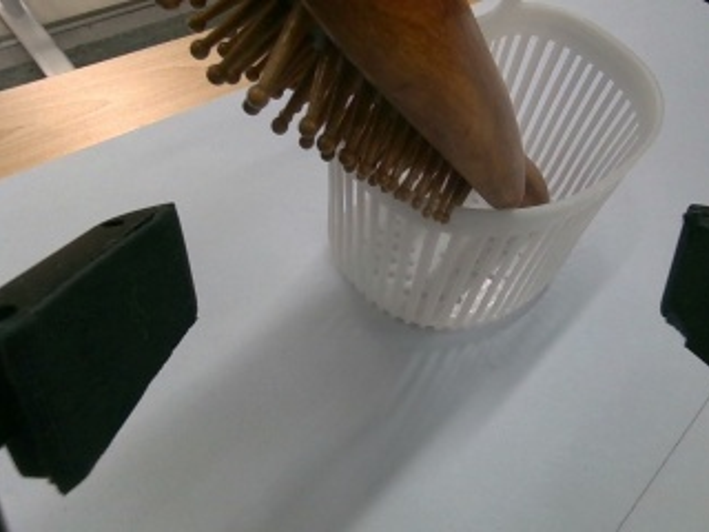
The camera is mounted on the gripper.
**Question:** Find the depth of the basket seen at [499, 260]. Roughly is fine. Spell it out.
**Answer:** six inches

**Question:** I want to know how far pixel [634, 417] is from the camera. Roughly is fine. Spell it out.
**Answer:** eight inches

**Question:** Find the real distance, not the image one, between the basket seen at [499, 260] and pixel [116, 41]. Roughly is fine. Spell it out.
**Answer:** fifty-seven inches

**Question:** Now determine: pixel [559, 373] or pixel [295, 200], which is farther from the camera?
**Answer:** pixel [295, 200]

